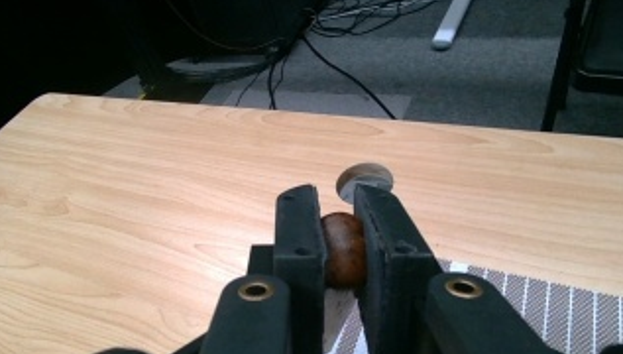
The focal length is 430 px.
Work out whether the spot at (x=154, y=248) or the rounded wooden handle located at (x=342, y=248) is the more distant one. spot at (x=154, y=248)
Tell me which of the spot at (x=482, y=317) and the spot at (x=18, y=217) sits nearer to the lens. spot at (x=482, y=317)
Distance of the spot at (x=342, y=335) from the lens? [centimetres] 28.6
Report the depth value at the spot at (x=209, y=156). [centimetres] 44.8
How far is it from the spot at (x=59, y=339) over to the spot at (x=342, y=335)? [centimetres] 23.1
